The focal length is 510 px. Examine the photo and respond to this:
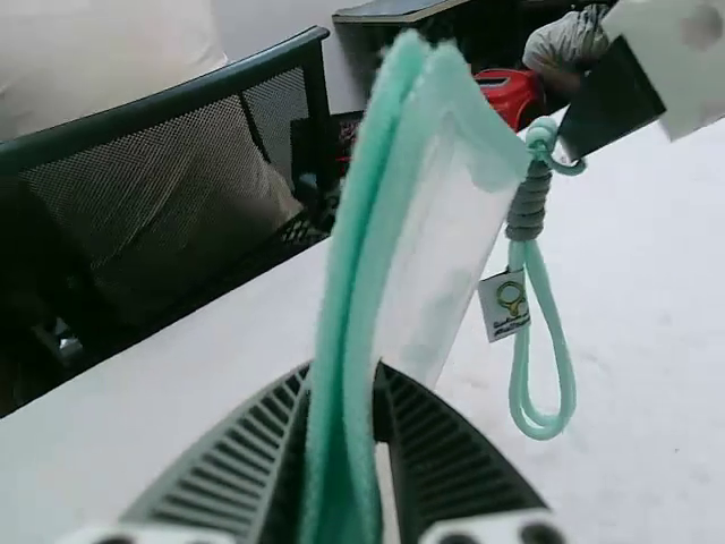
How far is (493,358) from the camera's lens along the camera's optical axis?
15.48 inches

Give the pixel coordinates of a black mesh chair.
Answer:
[147, 193]

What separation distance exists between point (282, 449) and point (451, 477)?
1.22 inches

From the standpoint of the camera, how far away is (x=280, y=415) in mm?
104

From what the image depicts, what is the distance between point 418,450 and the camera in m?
0.09

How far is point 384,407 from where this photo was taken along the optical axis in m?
0.10

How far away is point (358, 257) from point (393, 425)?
0.03m

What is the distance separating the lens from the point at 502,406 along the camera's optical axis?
0.36m

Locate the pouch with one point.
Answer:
(397, 226)

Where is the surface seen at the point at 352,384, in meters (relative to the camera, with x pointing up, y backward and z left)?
(-0.023, -0.101, 0.000)

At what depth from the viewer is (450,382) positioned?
1.262 ft

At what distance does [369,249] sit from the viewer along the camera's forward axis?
101 millimetres

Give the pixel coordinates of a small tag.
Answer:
[504,306]

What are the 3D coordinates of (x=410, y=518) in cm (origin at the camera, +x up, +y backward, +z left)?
(-4.0, -8.1, -0.9)

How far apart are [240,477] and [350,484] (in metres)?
0.02

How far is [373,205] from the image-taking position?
10.0cm

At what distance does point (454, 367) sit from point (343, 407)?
30.9 centimetres
